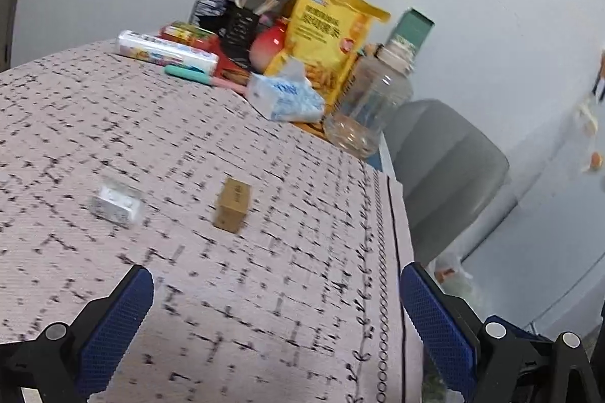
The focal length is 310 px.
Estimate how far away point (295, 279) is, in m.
0.294
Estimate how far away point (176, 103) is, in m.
0.455
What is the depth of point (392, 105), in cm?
53.8
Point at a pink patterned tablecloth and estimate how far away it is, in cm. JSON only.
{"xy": [23, 139], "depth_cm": 26.3}
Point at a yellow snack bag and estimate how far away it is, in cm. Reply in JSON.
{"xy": [328, 33], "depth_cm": 64.4}
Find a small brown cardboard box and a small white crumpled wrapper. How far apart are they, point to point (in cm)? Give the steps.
Small brown cardboard box: at (233, 204), depth ≈ 29.3 cm
Small white crumpled wrapper: at (117, 204), depth ≈ 24.4 cm
Gap in the image plane ≈ 9.7 cm
Depth gap = 29.3 - 24.4 = 4.9 cm
Distance = √(gap in the image plane² + depth gap²) = √(9.7² + 4.9²) = 10.9 cm
